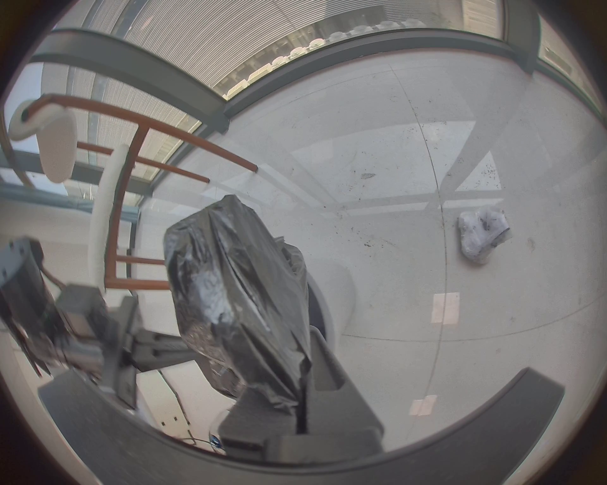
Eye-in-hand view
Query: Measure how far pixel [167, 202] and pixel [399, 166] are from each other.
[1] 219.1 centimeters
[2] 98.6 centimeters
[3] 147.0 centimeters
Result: 3
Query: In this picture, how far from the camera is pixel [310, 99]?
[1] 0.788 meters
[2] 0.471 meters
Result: 2
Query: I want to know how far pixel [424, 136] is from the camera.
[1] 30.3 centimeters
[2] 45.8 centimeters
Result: 1
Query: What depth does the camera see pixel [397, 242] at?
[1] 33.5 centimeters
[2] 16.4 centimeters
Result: 1
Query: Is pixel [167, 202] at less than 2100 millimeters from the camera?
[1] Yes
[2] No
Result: 1
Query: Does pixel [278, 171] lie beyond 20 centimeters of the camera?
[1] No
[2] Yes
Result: 2
